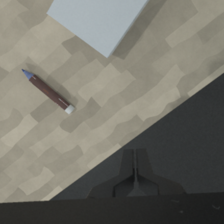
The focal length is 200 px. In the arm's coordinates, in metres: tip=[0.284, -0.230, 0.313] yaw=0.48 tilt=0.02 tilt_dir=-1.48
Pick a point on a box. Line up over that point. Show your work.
Box: at (101, 8)
Spot straight below the gripper: (132, 74)
Gap right in the image ≈ -0.045 m
Gap up in the image ≈ 0.121 m
Image right, in the arm's axes = (cos(yaw), sin(yaw)) = (cos(0.48), sin(0.48)) = (0.887, 0.462)
Image up, in the arm's axes = (-sin(yaw), cos(yaw)) = (-0.462, 0.887)
Move = gap right × image right + gap up × image up = -0.045 × (0.887, 0.462) + 0.121 × (-0.462, 0.887) = (-0.096, 0.087) m
New position = tip + move = (0.284, -0.230) + (-0.096, 0.087) = (0.188, -0.143) m
Distance to move = √((-0.096)² + 0.087²) = 0.130 m
Already lined up (within 0.02 m)? 0.130 ≥ 0.02, so no
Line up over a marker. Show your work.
Marker: at (49, 91)
Spot straight below the gripper: (132, 74)
Gap right in the image ≈ -0.178 m
Gap up in the image ≈ -0.027 m
Image right, in the arm's axes = (cos(yaw), sin(yaw)) = (cos(0.48), sin(0.48)) = (0.887, 0.462)
Image up, in the arm's axes = (-sin(yaw), cos(yaw)) = (-0.462, 0.887)
Move = gap right × image right + gap up × image up = -0.178 × (0.887, 0.462) + (-0.027) × (-0.462, 0.887) = (-0.145, -0.106) m
New position = tip + move = (0.284, -0.230) + (-0.145, -0.106) = (0.139, -0.336) m
Distance to move = √((-0.145)² + (-0.106)²) = 0.180 m
Already lined up (within 0.02 m)? 0.180 ≥ 0.02, so no
